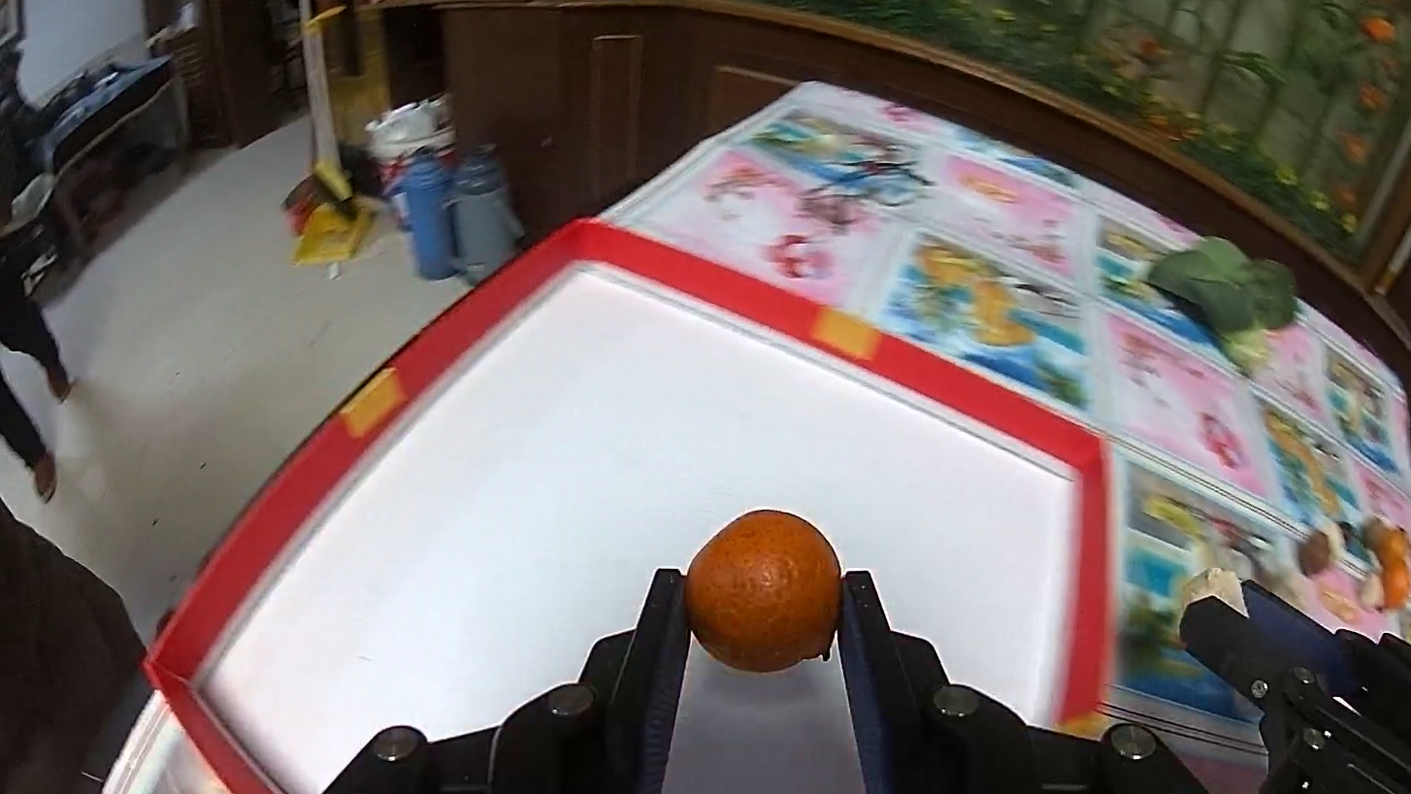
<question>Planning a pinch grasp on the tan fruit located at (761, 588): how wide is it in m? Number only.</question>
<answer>0.029</answer>
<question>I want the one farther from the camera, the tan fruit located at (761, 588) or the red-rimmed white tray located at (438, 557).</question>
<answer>red-rimmed white tray</answer>
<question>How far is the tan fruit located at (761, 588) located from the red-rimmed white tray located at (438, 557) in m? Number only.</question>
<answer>0.120</answer>
